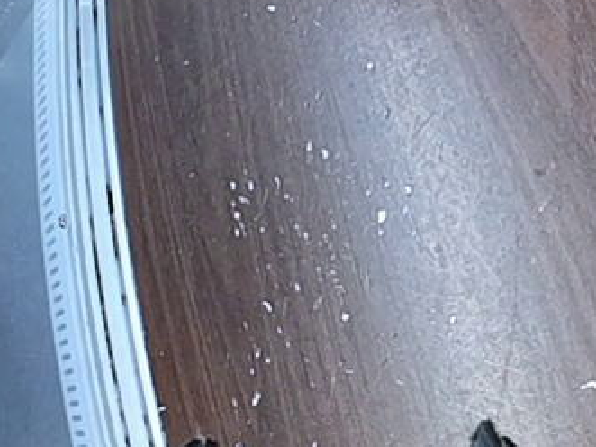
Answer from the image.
[request] From where this photo was taken, how far away is pixel (415, 172)?
(A) 42.9 cm
(B) 22.5 cm
(C) 11.8 cm
(D) 6.2 cm
[reply] B
[request] Identify the one closer to the camera: pixel (65, 269) or pixel (265, 100).
(A) pixel (65, 269)
(B) pixel (265, 100)
[reply] B
[request] Is pixel (425, 213) or is pixel (170, 163) the farther one from the camera?
(A) pixel (425, 213)
(B) pixel (170, 163)
[reply] B
[request] What's the camera depth reading for pixel (364, 121)?
(A) 34.6 cm
(B) 17.0 cm
(C) 49.5 cm
(D) 24.2 cm
[reply] D
